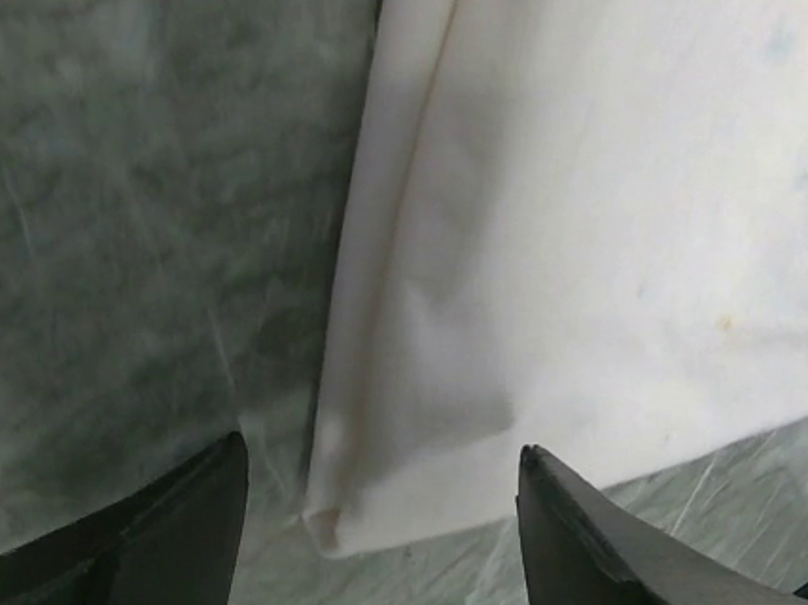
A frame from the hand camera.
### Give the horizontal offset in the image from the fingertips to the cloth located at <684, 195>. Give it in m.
right 0.067

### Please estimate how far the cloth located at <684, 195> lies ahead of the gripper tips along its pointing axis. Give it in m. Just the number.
0.057

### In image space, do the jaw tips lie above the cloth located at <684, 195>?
no

